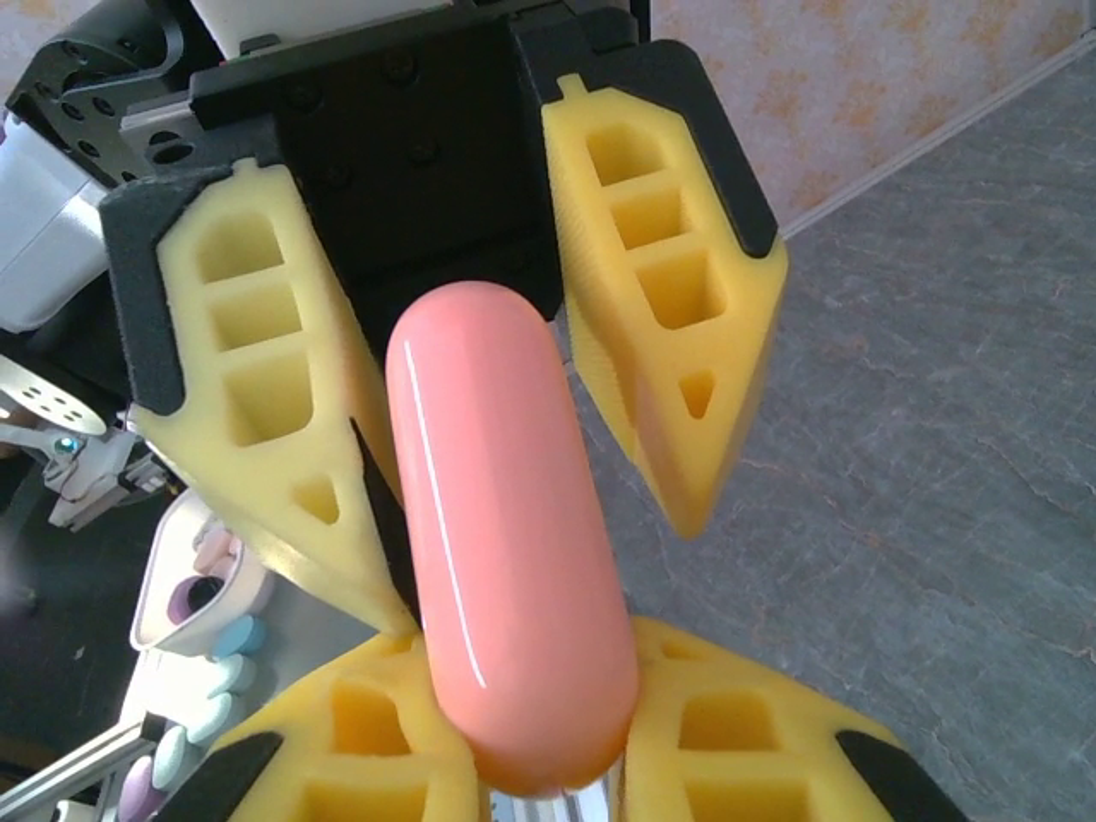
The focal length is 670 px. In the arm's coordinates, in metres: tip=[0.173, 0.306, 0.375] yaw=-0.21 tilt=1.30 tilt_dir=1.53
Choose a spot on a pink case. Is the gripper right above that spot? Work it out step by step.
Pink case: pixel (506, 565)
Where the gripper would land: (557, 657)
Error right in the picture ≈ 0.014 m (measured in the arm's xy plane; from this camera angle, the point appears left of the landing spot)
Error up in the picture ≈ -0.008 m (measured in the arm's xy plane; from this camera angle, the point appears above the landing spot)
Picture right, in the arm's axes = (cos(yaw), sin(yaw)) = (cos(-0.21), sin(-0.21)) = (0.978, -0.208)
Picture up, in the arm's axes = (-sin(yaw), cos(yaw)) = (0.208, 0.978)
Move = error right × picture right + error up × picture up = 0.014 × (0.978, -0.208) + (-0.008) × (0.208, 0.978) = (0.012, -0.011) m
Goal = tip + move = (0.173, 0.306) + (0.012, -0.011) = (0.185, 0.295) m
Distance to move = √(0.012² + (-0.011)²) = 0.016 m
Lined up (within 0.02 m)? 0.016 < 0.02, so yes
